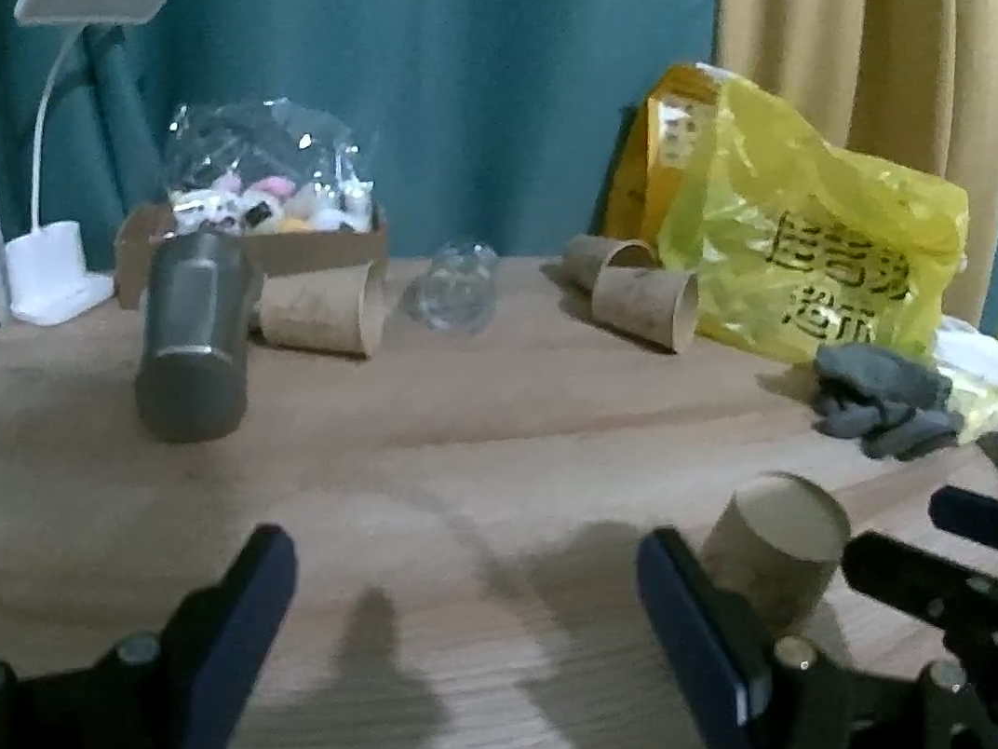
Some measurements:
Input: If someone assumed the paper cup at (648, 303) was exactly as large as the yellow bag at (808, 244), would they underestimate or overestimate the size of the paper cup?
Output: overestimate
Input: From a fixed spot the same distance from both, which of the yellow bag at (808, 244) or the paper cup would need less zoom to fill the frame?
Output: the yellow bag
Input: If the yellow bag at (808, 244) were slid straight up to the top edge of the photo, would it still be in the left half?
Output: no
